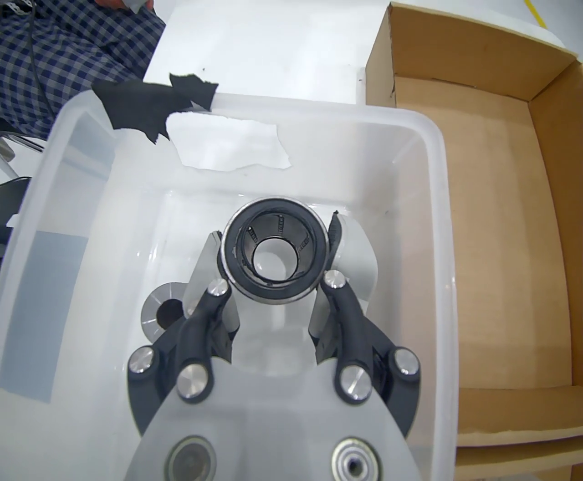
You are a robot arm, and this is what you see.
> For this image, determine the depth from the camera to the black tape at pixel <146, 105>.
11.3 cm
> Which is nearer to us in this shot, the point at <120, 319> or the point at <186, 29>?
the point at <120, 319>
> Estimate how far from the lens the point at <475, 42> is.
18.8 cm
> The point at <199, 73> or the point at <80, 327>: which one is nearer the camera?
the point at <80, 327>
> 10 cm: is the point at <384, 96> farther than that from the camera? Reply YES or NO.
YES
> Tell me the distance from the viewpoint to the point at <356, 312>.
7.8 cm
